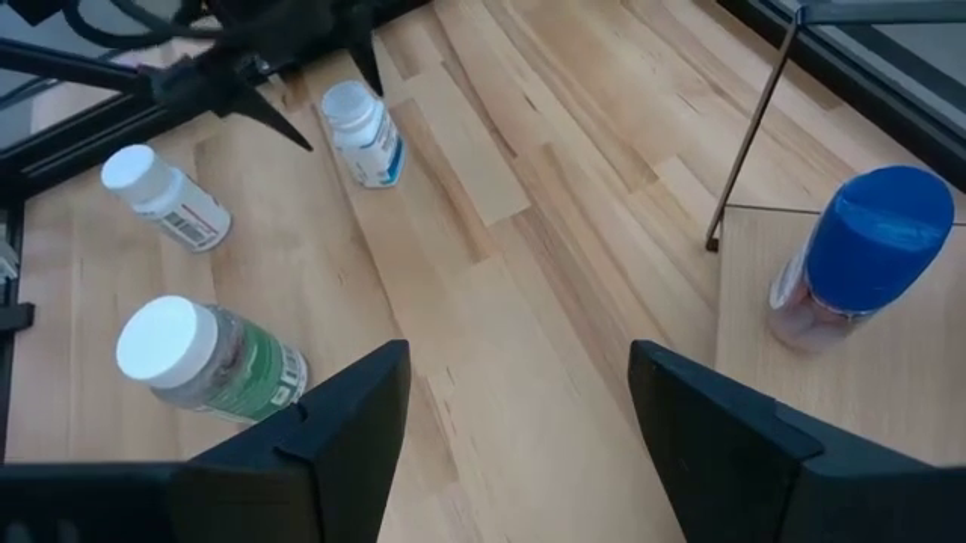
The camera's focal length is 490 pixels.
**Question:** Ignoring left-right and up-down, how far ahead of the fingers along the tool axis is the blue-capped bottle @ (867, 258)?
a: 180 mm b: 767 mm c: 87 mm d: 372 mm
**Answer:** c

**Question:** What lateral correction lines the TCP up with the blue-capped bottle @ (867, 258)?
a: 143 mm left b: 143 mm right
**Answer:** b

